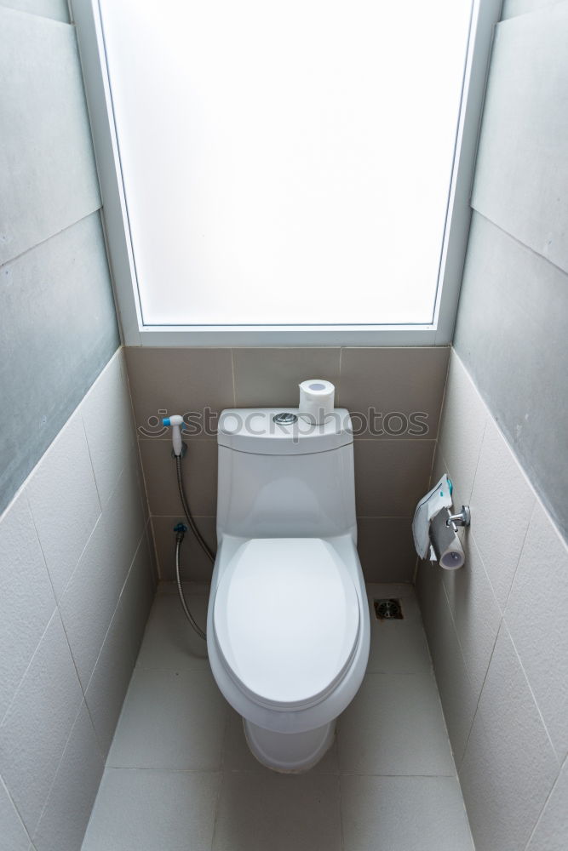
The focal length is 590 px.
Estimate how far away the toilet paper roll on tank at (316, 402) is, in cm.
160.3
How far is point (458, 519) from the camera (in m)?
1.420
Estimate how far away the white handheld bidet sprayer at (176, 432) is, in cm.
171.0
